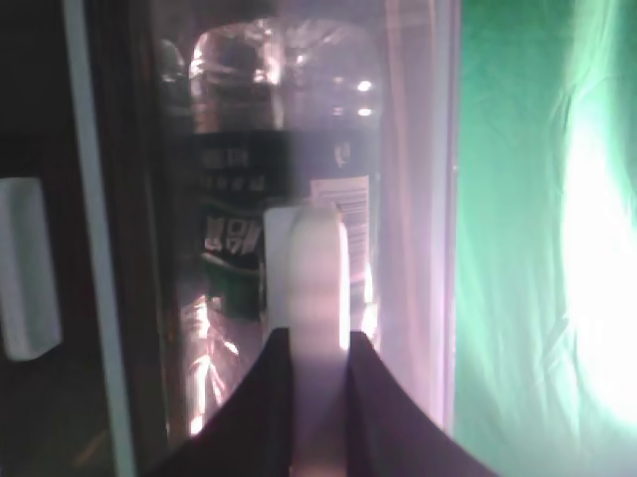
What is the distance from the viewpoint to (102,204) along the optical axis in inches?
10.81

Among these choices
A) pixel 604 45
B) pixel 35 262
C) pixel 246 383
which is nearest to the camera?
pixel 246 383

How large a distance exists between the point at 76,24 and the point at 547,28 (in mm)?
386

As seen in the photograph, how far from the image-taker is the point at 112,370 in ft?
0.916

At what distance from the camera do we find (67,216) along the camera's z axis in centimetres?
28.0

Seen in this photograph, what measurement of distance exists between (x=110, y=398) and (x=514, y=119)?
40.0 cm

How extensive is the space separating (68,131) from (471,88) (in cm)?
34.7

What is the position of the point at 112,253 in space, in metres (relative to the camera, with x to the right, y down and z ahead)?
(-0.117, 0.019, 0.276)

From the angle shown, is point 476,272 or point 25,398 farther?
point 476,272

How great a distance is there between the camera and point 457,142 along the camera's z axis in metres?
0.467

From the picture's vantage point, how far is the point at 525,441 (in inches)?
19.61

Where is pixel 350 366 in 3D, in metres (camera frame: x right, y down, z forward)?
(0.006, 0.029, 0.098)

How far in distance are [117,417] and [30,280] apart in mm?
91

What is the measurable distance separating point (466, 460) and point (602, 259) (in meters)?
0.471

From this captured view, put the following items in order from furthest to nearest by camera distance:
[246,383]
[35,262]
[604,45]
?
[604,45], [35,262], [246,383]

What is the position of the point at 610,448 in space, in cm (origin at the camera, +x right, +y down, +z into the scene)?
(28.8, 22.7, 48.8)

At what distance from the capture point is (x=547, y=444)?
0.495 metres

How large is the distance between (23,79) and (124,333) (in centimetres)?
15.5

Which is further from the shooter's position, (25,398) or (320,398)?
(25,398)

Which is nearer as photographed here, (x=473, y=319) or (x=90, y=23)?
(x=90, y=23)

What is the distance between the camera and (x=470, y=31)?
0.459 m

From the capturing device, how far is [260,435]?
7.3 centimetres

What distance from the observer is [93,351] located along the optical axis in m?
0.283
